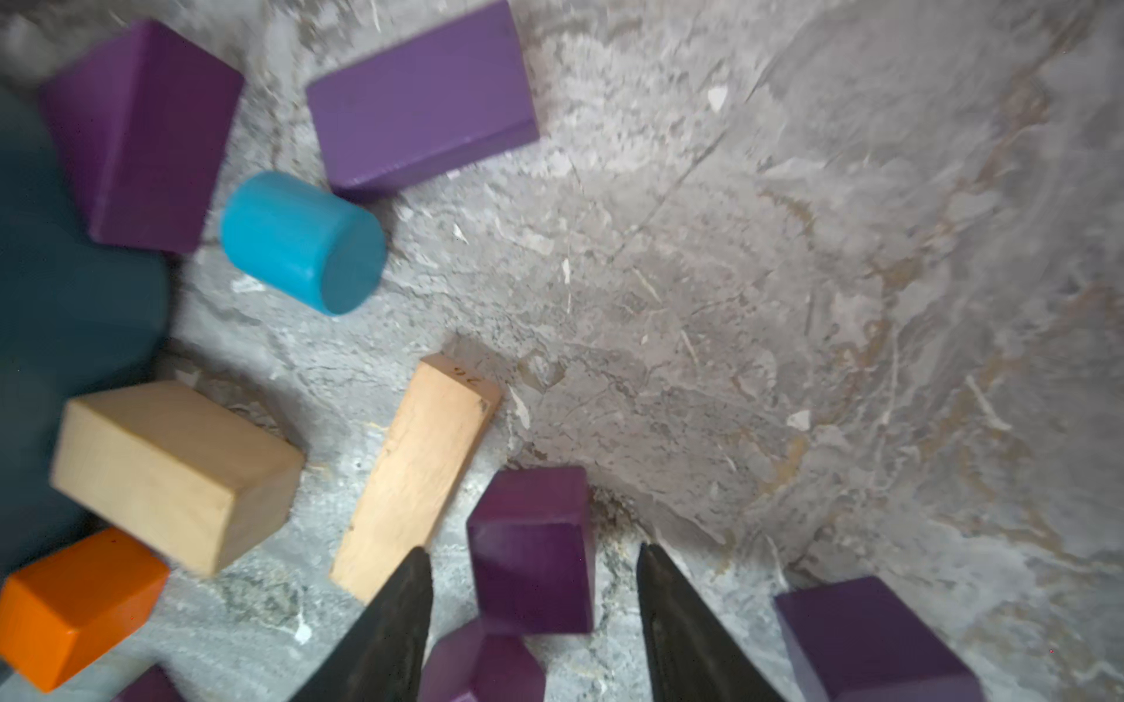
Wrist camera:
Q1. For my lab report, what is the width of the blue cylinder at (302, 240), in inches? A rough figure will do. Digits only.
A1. 1

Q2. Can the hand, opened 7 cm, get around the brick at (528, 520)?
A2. yes

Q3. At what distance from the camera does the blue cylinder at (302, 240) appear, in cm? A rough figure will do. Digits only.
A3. 10

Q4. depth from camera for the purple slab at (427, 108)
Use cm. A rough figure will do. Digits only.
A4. 10

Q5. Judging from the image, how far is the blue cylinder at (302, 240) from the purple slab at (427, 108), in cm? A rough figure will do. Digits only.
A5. 5

